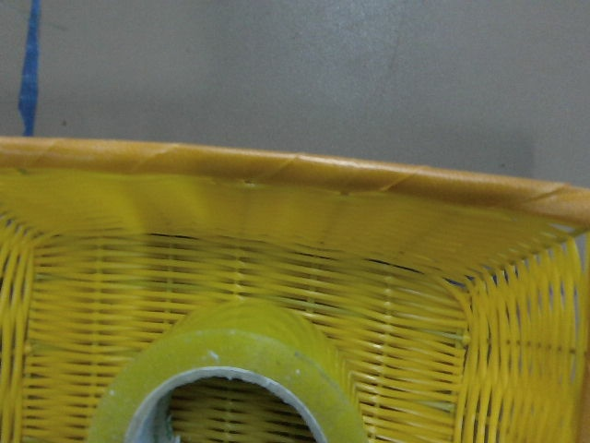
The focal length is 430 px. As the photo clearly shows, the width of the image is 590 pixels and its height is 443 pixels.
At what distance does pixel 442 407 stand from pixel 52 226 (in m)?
0.208

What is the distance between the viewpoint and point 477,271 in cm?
19.6

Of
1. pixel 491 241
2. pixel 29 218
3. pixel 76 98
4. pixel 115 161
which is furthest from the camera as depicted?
pixel 76 98

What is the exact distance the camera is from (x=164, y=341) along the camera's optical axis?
0.531ft

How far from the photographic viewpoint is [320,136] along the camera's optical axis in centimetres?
22.0

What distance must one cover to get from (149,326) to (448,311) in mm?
147

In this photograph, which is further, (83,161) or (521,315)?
(521,315)

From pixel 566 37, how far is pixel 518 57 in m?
0.027

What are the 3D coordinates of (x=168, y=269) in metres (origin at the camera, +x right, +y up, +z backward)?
(-0.064, -0.025, -0.212)

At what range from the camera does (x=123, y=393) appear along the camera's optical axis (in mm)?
160

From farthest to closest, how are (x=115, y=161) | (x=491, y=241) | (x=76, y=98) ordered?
(x=76, y=98), (x=491, y=241), (x=115, y=161)

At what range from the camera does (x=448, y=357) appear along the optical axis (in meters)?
0.208

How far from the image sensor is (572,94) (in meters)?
0.218

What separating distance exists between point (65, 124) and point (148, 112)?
0.044m

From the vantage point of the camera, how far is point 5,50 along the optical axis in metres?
0.224

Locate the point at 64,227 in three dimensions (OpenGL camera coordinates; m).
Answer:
(-0.111, -0.004, -0.203)

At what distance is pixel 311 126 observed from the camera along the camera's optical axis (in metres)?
0.220

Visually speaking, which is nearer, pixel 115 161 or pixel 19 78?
pixel 115 161

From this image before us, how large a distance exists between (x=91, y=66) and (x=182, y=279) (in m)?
0.121

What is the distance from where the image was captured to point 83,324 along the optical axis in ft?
0.692

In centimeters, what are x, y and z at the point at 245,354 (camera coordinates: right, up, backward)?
(-1.9, -5.0, -15.9)

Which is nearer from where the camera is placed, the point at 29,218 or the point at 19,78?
the point at 29,218

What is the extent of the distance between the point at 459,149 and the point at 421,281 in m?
0.070
